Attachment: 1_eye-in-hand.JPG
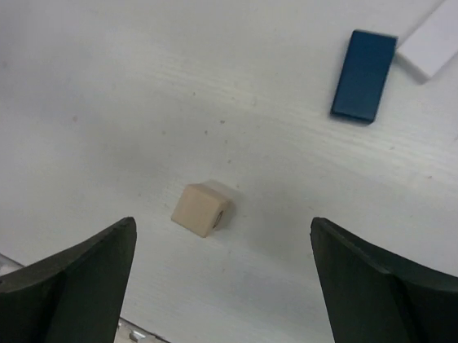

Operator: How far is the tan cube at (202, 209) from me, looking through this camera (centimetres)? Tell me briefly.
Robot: I'd say 22.5 centimetres.
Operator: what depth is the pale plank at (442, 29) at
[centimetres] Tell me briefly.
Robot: Roughly 21.2 centimetres from the viewpoint.
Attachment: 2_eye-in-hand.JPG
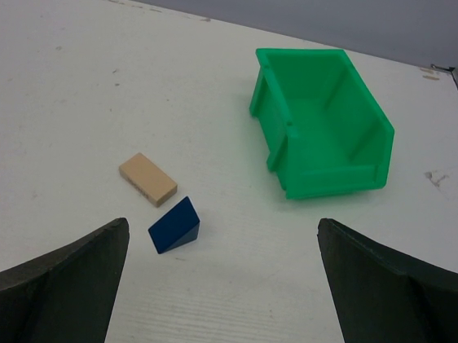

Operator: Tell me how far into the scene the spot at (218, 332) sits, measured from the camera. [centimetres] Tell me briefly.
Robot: About 26.8 centimetres.
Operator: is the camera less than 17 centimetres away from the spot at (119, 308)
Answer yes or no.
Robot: No.
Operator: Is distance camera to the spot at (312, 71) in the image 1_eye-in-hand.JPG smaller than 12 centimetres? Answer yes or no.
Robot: No.
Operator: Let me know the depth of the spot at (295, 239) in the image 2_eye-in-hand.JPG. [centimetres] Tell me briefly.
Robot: Approximately 33.1 centimetres.
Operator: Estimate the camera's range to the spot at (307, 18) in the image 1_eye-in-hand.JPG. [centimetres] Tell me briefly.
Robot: Estimated at 23.4 centimetres.
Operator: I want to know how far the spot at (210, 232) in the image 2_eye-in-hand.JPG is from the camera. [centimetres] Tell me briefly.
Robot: It's roughly 32.1 centimetres from the lens.
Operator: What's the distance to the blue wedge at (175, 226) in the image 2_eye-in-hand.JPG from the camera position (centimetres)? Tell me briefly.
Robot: 29.5 centimetres, roughly.
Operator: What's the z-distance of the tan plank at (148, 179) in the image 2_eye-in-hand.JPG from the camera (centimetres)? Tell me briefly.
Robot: Its depth is about 33.0 centimetres.
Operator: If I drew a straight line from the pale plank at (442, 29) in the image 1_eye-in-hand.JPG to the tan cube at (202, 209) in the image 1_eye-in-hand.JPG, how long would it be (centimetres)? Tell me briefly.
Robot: Somewhere around 20.1 centimetres.
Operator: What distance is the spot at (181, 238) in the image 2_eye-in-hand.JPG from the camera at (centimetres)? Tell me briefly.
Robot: Looks like 29.3 centimetres.
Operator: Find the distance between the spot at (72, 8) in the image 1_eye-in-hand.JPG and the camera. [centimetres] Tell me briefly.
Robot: Roughly 27.0 centimetres.
